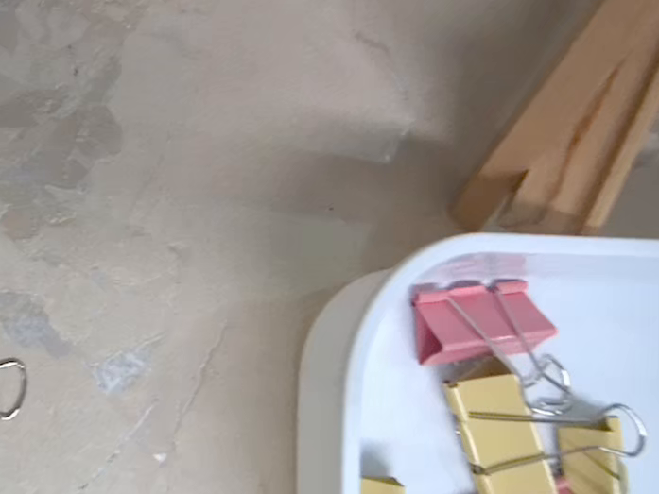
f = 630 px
### Compute the depth of the spot at pixel (63, 144) in camera coordinates. (Unit: inches)
about 8.5 in

### Straight-line distance, the spot at pixel (8, 362) to the spot at pixel (47, 284) in inches?
about 1.1 in

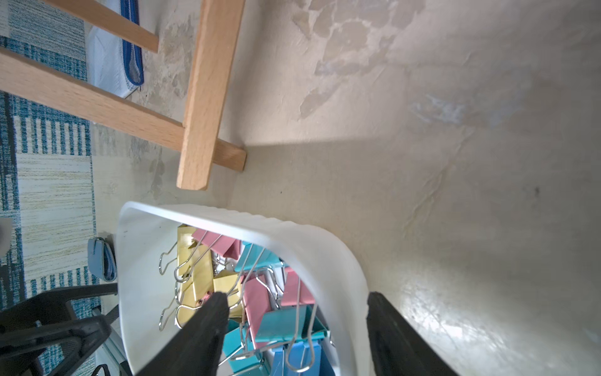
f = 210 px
### Compute the depth of the spot at pixel (386, 114) in camera coordinates. (Unit: inches)
about 5.0 in

### Straight-line distance, the spot at pixel (193, 249) to the spot at pixel (390, 66) in inches?
about 8.7 in

